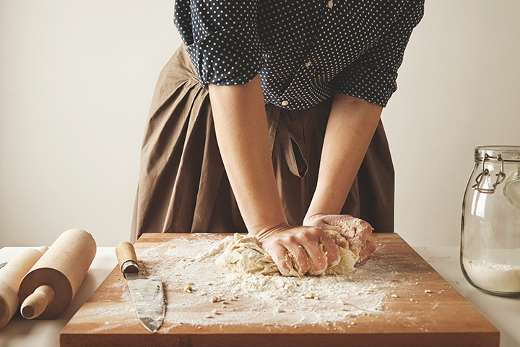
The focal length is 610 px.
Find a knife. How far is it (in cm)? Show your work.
Position in the image: (142, 288)
Opposite edges: (121, 242), (159, 327)
Apparent size = √((159 - 121)² + (327 - 242)²) = 93 px
Physical size ≈ 12.4 cm
Depth = focal length × physical size / apparent size = 610 × 12.4 / 93 = 81.3 cm
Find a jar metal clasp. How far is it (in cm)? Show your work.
Position in the image: (487, 173)
Opposite edges: (481, 192), (499, 154)
Apparent size = √((499 - 481)² + (192 - 154)²) = 42 px
Physical size ≈ 6.1 cm
Depth = focal length × physical size / apparent size = 610 × 6.1 / 42 = 88.6 cm
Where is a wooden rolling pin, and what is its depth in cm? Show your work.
Position in the image: (57, 275)
Opposite edges: (27, 318), (87, 232)
Apparent size = √((87 - 27)² + (318 - 232)²) = 105 px
Physical size ≈ 13.7 cm
Depth = focal length × physical size / apparent size = 610 × 13.7 / 105 = 79.6 cm
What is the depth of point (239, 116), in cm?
92.4
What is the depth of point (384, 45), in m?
1.132
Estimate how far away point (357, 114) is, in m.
1.137
